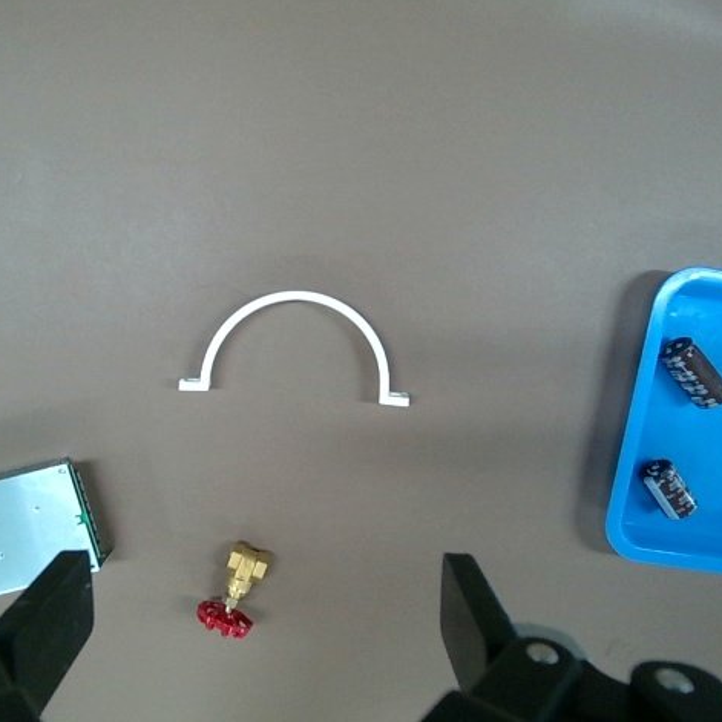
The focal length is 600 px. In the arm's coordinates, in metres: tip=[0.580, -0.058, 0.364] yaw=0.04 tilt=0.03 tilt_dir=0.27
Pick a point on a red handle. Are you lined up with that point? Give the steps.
Red handle: pixel (232, 623)
Going straight down, the gripper lands at: (282, 396)
Error right in the image ≈ -0.049 m
Error up in the image ≈ -0.196 m
Image right, in the arm's axes = (cos(yaw), sin(yaw)) = (cos(0.04), sin(0.04)) = (0.999, 0.040)
Image up, in the arm's axes = (-sin(yaw), cos(yaw)) = (-0.040, 0.999)
Move = error right · image right + error up · image up = -0.049 · (0.999, 0.040) + (-0.196) · (-0.040, 0.999) = (-0.041, -0.198) m
Target = tip + move = (0.580, -0.058) + (-0.041, -0.198) = (0.539, -0.256) m
Length of the move = √((-0.041)² + (-0.198)²) = 0.202 m
Lined up (within 0.02 m)? 0.202 ≥ 0.02, so no
